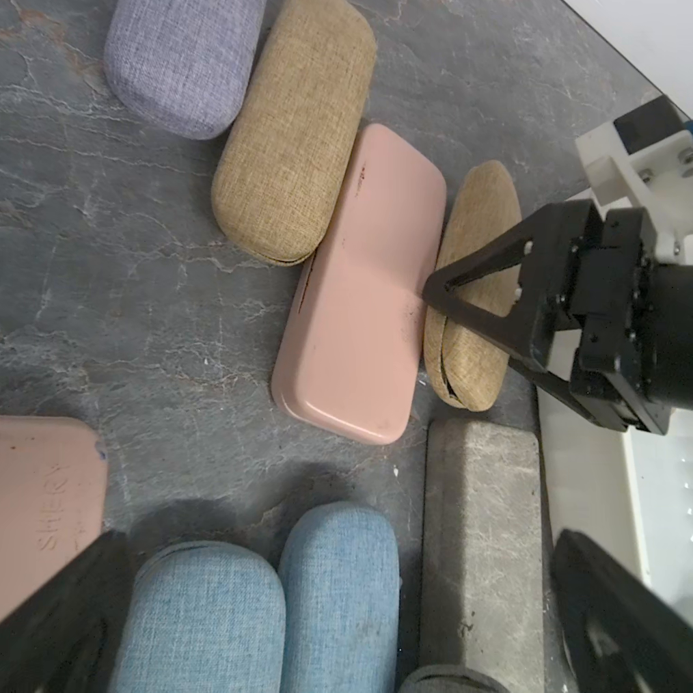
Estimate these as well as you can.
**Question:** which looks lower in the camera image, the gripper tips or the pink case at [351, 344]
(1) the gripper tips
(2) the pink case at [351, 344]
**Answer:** 1

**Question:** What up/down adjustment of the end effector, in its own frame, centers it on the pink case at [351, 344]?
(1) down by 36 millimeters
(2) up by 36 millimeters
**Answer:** 1

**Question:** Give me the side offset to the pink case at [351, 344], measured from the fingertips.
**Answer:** Right by 3 millimeters

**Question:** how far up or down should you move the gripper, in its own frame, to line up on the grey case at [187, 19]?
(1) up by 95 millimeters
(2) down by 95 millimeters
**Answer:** 1

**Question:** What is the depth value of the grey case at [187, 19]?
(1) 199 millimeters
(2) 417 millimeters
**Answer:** 1

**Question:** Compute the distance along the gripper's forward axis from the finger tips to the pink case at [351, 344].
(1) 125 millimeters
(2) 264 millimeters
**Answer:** 1

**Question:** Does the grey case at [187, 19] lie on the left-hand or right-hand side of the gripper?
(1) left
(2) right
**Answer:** 1

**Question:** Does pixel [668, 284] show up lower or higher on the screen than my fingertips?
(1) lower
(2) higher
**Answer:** 2

